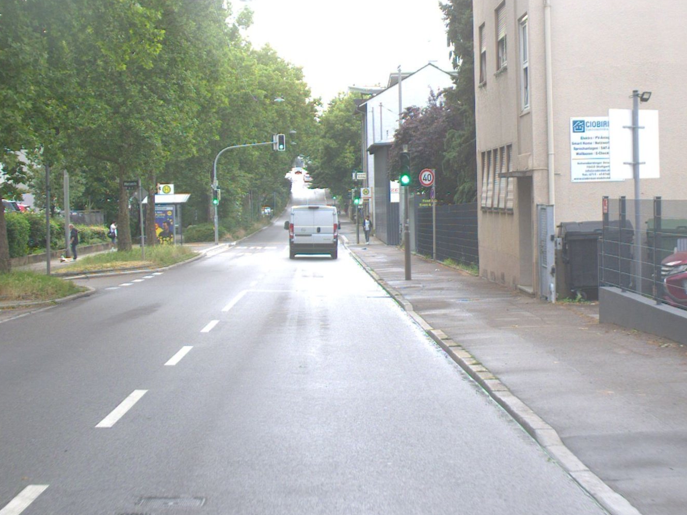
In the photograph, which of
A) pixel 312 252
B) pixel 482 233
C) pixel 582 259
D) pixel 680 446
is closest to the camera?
pixel 680 446

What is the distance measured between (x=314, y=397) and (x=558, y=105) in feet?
58.8

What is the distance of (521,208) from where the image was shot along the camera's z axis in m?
38.3

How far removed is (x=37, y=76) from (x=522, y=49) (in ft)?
36.5

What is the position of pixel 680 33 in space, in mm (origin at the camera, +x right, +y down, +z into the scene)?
(6285, -4155, 32993)

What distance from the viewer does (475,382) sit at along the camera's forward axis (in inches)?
706

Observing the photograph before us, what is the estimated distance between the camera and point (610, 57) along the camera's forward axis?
3297cm

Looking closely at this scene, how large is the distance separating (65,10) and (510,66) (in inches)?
391

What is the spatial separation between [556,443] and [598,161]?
21034 mm

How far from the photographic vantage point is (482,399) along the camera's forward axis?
1608cm

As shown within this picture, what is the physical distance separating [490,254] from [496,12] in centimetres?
713

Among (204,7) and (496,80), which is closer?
(496,80)

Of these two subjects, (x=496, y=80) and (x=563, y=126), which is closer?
(x=563, y=126)

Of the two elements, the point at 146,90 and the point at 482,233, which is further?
the point at 146,90

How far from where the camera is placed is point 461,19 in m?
48.1

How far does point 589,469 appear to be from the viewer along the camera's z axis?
11305 millimetres

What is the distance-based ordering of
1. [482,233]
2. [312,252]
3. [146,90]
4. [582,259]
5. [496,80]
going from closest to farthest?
[582,259]
[496,80]
[482,233]
[146,90]
[312,252]

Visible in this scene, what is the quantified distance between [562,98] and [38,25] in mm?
10485

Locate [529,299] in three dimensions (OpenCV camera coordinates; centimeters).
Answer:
(354, 78, 3369)

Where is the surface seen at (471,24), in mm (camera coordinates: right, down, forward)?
(3460, -6262, 47845)

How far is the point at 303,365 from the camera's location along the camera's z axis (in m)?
19.6

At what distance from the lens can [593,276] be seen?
105 ft

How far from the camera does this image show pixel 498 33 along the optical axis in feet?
143
